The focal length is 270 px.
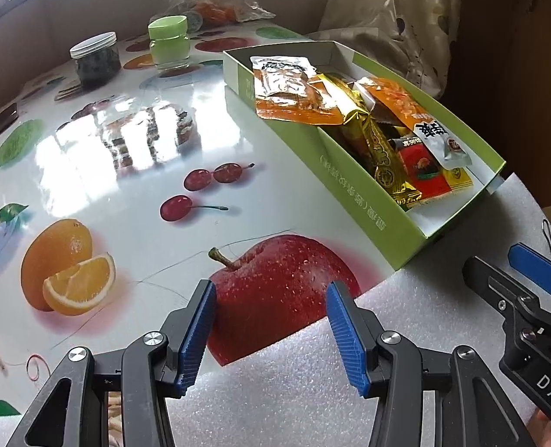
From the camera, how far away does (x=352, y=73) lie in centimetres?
27.0

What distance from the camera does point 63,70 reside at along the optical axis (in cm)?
31.9

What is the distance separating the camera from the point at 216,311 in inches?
4.80

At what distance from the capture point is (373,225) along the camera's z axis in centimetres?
14.2

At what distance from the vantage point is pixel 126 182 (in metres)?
0.163

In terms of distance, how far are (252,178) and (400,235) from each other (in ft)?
0.320

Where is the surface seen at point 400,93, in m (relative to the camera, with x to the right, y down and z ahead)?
(0.112, -0.115, 0.199)

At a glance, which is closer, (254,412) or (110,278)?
(254,412)

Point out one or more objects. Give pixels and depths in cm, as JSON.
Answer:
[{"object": "green-lidded jar", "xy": [168, 43], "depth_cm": 25.4}, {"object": "dark-filled jar", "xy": [95, 57], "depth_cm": 24.0}, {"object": "orange pouch", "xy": [288, 88], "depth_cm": 16.5}, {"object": "green cardboard box", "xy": [362, 205], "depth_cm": 14.4}]

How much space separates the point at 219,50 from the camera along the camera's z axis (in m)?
0.318

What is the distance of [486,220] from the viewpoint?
6.24 inches

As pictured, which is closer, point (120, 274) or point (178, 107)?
point (120, 274)

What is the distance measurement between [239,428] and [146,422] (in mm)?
59

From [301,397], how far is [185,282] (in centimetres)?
7.9

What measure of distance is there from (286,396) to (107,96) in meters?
0.327

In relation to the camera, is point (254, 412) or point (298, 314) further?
point (298, 314)

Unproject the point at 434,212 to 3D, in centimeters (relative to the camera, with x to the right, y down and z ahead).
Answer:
(11.2, -0.7, 16.4)

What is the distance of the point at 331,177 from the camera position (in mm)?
160
